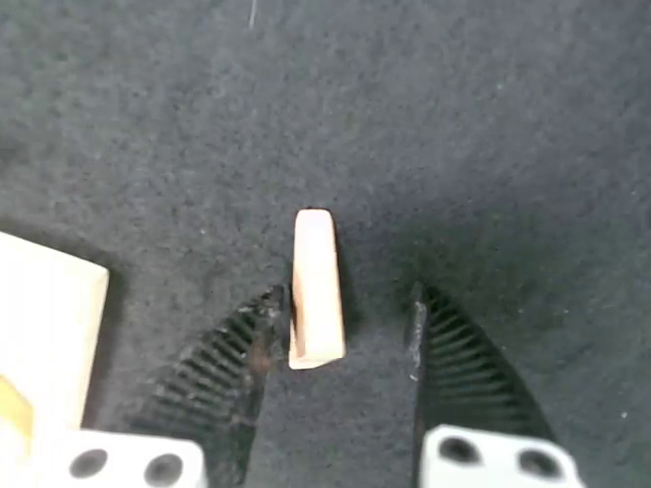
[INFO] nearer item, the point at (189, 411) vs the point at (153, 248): point at (189, 411)
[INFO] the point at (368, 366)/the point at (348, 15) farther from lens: point at (368, 366)
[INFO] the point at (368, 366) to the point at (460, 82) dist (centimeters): 7.8
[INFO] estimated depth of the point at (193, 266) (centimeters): 11.7
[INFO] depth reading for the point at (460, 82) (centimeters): 9.6
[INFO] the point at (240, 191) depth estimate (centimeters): 10.8
